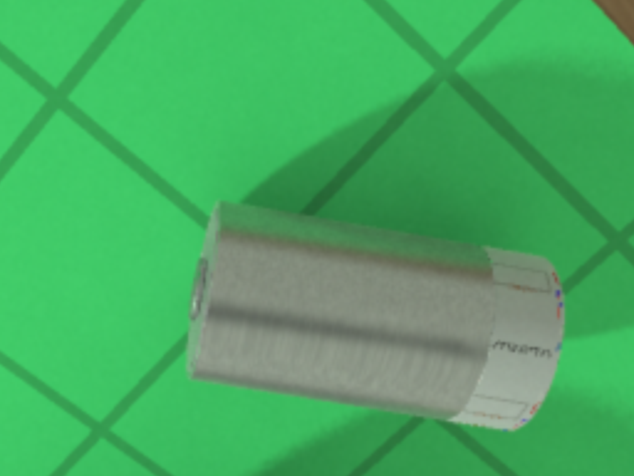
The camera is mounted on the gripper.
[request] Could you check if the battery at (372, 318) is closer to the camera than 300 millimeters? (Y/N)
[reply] Y.
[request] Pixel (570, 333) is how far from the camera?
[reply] About 200 millimeters.
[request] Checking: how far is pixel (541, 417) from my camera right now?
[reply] About 206 millimeters.
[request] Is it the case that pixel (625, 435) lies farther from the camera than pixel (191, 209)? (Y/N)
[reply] Y.
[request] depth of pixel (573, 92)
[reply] About 183 millimeters.
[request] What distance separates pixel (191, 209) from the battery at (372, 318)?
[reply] About 45 millimeters.
